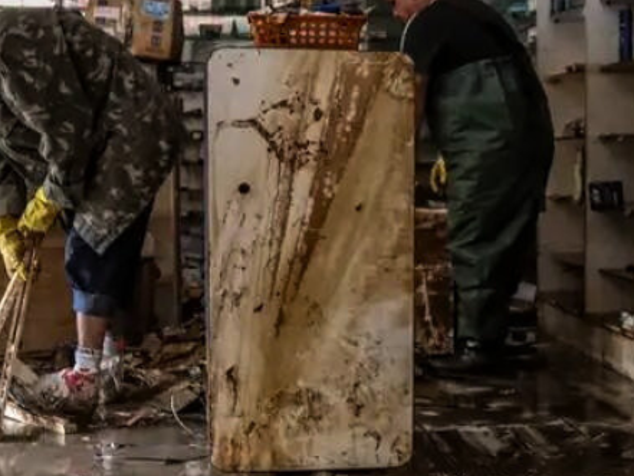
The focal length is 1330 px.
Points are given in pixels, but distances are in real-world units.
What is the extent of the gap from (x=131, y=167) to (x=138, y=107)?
23 centimetres

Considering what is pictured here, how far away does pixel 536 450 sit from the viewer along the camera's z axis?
4.53m

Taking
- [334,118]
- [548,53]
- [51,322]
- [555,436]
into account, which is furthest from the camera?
[548,53]

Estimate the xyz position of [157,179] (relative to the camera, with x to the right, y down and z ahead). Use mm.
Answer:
(-594, -219, 5132)

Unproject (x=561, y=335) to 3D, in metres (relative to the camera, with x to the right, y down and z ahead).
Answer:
(1.33, 0.53, 7.16)

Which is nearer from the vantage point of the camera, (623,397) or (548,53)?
(623,397)

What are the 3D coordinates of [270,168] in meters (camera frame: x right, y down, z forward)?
(-0.13, -0.20, 4.03)

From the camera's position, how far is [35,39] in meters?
4.91

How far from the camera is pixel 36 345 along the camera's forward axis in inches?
247

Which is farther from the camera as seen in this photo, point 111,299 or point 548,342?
point 548,342

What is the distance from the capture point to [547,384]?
19.1 ft

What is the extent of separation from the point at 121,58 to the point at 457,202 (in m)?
1.75

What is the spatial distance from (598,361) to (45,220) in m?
2.79

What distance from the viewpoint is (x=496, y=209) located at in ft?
19.8

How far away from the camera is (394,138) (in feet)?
13.3

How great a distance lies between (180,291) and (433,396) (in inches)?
76.8

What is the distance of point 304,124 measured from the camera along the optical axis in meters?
4.02

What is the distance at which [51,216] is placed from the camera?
5.04m

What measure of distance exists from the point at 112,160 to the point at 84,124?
0.17m

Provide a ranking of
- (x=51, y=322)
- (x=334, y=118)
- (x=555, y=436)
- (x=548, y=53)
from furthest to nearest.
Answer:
(x=548, y=53) > (x=51, y=322) > (x=555, y=436) > (x=334, y=118)

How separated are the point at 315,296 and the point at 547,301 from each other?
12.0 feet

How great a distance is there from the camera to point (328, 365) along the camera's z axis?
415 cm

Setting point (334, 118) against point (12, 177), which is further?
point (12, 177)
